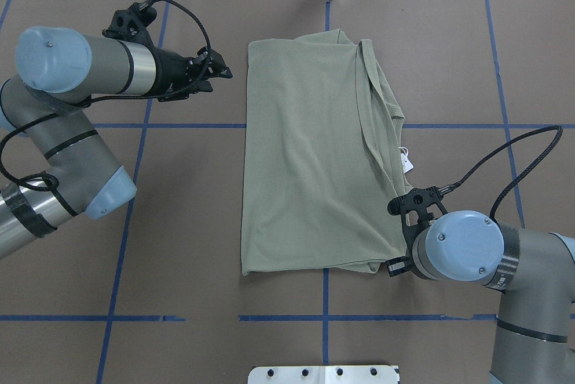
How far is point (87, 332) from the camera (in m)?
0.740
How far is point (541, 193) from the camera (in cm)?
85.0
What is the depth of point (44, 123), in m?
0.535
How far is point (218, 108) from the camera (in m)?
0.908
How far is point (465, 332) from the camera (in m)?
0.750
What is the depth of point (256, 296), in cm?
76.7
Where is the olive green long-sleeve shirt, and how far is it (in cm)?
(322, 121), 88.9 cm
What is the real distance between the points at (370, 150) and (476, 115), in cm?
26.1
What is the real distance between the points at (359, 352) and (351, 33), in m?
0.711
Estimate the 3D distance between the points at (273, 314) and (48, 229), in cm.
39.1
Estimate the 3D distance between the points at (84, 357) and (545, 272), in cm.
77.3
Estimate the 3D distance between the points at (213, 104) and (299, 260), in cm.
40.5
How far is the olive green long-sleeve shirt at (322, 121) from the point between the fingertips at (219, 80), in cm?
23.4
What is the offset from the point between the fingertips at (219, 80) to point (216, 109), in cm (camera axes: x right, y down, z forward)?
-4.5, 3.5, 13.4
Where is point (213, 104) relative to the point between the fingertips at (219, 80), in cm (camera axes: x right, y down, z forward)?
-5.4, 2.2, 14.1
